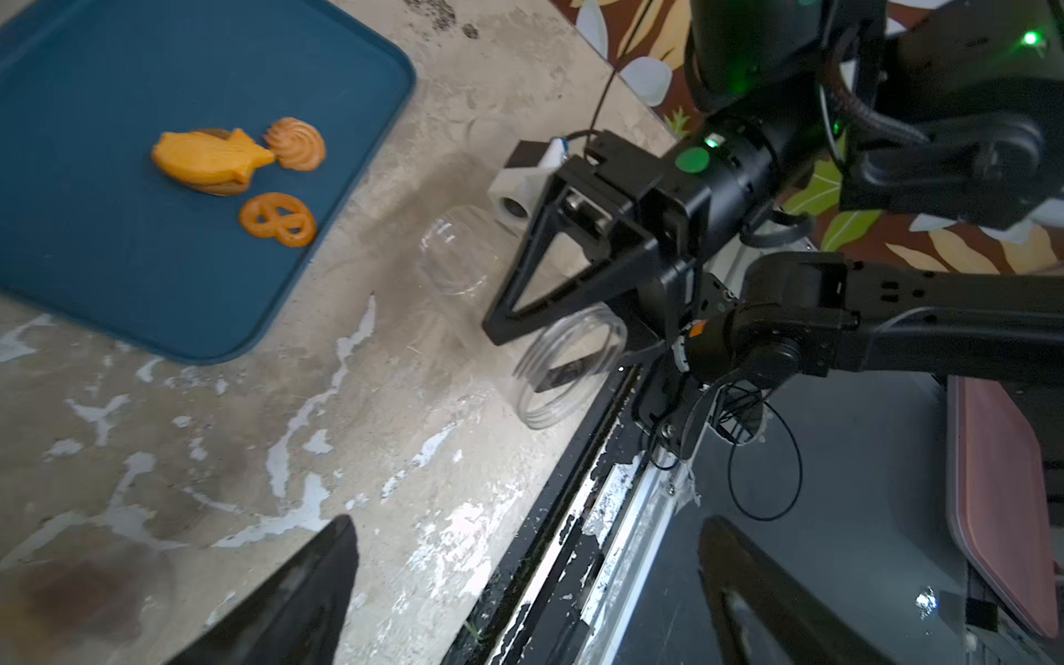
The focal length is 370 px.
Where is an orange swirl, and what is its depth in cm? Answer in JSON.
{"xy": [293, 139], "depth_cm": 28.6}
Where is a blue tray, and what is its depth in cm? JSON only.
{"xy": [127, 252], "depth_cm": 23.9}
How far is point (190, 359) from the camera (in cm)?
22.9
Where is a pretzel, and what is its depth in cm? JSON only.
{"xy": [264, 223], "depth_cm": 27.3}
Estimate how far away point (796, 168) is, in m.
0.18
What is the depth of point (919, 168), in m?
0.15
